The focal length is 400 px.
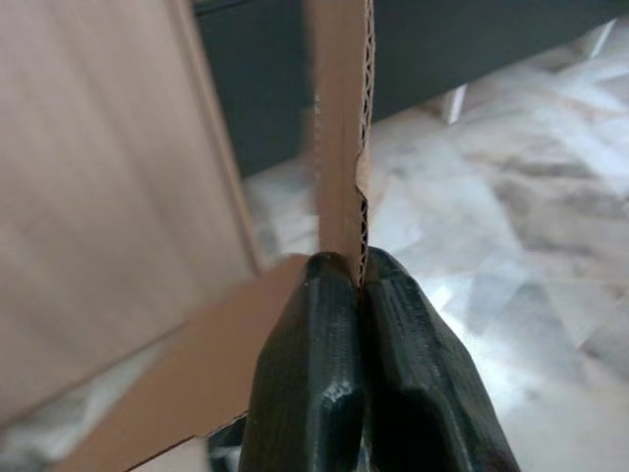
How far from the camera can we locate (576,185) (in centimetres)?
102.8

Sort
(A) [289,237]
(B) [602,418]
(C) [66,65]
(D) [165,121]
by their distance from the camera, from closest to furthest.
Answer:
(C) [66,65], (D) [165,121], (B) [602,418], (A) [289,237]

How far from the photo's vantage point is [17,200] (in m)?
0.45

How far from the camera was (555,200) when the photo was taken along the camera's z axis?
1.01 m

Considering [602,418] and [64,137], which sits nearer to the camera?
[64,137]

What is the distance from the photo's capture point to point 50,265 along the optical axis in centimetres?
52.8

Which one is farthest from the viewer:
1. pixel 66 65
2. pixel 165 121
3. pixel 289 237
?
pixel 289 237

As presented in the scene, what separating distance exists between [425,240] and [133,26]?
757 millimetres

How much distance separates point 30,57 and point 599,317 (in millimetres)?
1032

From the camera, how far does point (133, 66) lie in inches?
16.60

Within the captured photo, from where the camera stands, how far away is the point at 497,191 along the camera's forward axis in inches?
40.95

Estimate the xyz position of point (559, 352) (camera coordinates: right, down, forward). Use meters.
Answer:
(0.495, 0.233, 0.798)

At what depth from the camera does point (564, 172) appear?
1059 mm

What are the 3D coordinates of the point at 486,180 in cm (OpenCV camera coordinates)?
(46.2, -15.1, 106.5)

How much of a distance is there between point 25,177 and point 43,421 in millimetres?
615

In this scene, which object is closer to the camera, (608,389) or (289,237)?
(608,389)

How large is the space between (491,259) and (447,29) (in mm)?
519

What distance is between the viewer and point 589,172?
3.450ft

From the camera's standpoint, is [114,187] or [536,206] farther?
[536,206]

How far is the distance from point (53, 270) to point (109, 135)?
21.4 cm

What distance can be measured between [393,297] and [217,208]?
1.906 feet

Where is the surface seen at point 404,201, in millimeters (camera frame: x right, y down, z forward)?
(235, -94, 1047)

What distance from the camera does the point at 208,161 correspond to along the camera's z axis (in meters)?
0.55
